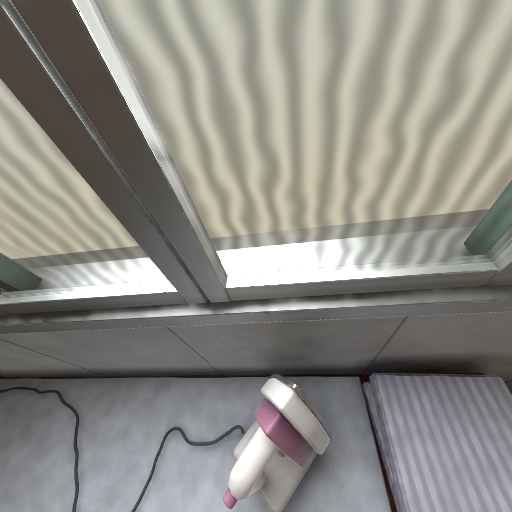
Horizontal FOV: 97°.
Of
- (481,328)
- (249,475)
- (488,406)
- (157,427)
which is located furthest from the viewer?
(157,427)

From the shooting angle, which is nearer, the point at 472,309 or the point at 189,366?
the point at 472,309

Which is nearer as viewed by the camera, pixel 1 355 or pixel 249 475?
pixel 249 475

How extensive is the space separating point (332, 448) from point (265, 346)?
0.224m

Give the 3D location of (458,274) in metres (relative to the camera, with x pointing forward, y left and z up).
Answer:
(0.233, -0.210, -0.019)

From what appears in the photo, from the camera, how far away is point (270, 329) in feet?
1.084

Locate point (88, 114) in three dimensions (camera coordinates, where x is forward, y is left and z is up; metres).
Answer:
(0.128, 0.095, 0.080)

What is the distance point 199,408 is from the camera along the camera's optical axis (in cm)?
47.8

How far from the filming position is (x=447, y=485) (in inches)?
12.02

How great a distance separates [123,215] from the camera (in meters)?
0.185

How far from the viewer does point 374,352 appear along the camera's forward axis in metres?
0.394

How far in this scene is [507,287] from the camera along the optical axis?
9.64 inches

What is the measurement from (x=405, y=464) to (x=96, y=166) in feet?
1.689

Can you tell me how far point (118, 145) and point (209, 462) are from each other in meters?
0.532

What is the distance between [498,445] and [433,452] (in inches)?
3.51

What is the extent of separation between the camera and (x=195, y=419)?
46.6 cm

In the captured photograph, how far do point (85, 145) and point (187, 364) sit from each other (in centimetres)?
46.8

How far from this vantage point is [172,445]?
44.5 centimetres

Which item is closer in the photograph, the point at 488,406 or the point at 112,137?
the point at 112,137

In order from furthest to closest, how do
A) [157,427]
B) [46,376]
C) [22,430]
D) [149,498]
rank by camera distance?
[46,376]
[22,430]
[157,427]
[149,498]

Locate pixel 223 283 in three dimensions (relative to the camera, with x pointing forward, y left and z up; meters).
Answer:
(0.266, 0.038, -0.033)

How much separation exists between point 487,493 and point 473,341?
190 mm

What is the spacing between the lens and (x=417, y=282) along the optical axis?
0.809 feet
